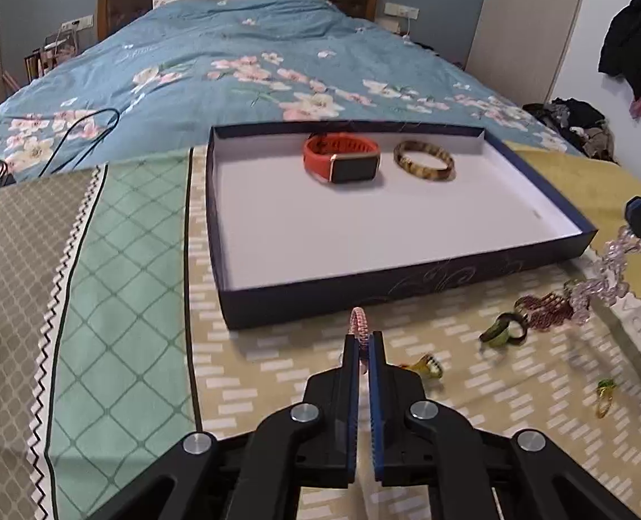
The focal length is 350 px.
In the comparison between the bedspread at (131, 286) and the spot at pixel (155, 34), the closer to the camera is the bedspread at (131, 286).
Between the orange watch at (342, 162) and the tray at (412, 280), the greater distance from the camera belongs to the orange watch.
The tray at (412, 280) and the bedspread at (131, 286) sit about 166 mm from each other.
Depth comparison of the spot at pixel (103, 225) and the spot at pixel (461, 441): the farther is the spot at pixel (103, 225).
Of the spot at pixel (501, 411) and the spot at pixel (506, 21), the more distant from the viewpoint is the spot at pixel (506, 21).
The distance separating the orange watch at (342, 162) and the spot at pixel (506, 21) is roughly 2473 mm.
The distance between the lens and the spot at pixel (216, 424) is 139 mm.
